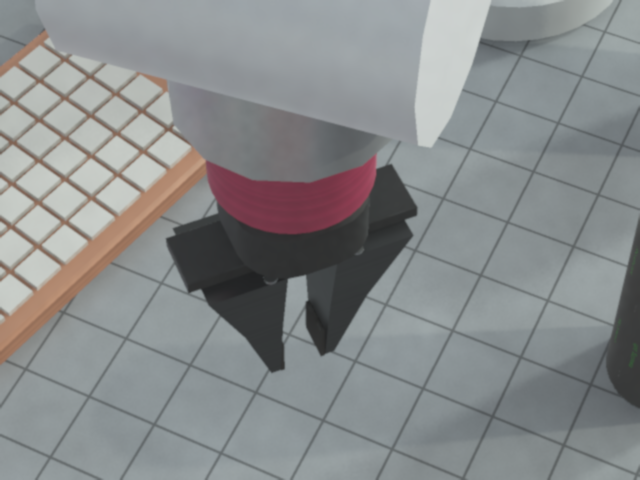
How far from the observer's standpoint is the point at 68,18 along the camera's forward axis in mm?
469

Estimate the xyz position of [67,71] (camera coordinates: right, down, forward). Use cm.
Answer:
(-13.5, -9.0, 86.4)

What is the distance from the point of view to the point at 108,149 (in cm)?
83.4

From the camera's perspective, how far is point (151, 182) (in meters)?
0.821

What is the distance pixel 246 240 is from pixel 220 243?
2.6cm

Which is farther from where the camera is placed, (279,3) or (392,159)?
(392,159)

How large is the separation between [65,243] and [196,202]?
0.074 meters

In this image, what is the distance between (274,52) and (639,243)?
10.74 inches

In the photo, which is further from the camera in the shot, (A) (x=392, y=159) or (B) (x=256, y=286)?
(A) (x=392, y=159)

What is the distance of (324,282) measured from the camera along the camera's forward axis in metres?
0.626

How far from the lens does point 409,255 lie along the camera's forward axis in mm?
812

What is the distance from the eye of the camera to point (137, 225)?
0.813m

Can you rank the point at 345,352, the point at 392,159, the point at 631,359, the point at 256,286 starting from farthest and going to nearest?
the point at 392,159, the point at 345,352, the point at 631,359, the point at 256,286

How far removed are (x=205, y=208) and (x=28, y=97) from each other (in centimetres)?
11.4

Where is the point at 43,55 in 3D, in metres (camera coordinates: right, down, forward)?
(-0.149, -0.099, 0.871)

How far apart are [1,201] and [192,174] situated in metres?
0.097

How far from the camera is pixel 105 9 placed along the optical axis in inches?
18.17

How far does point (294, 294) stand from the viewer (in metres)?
0.800

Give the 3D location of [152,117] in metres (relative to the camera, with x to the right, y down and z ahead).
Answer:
(-0.088, -0.064, 0.849)

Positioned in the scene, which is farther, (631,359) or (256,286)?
(631,359)

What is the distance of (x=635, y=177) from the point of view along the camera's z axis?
2.743 feet

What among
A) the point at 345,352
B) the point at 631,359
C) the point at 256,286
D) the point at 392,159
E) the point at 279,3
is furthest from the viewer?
the point at 392,159

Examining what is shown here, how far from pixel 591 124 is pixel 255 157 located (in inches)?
15.17
